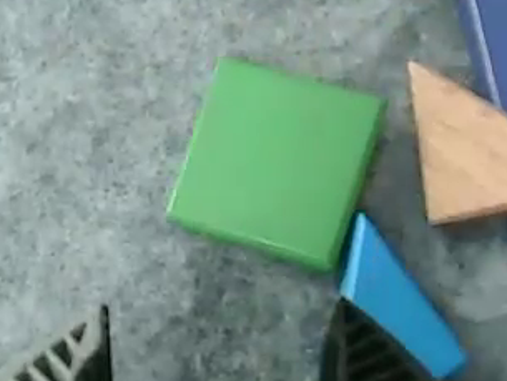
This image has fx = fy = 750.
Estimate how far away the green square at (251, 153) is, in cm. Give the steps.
Physical size ≈ 3.1 cm
Edge pixels: (193, 136), (359, 186)
Size in pixels = √((359 - 193)² + (186 - 136)²) = 173 px
Depth = focal length · physical size / size in pixels = 750 · 3.1 / 173 = 13.4 cm
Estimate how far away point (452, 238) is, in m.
0.139
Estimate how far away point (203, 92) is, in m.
0.149
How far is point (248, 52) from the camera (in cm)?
15.0
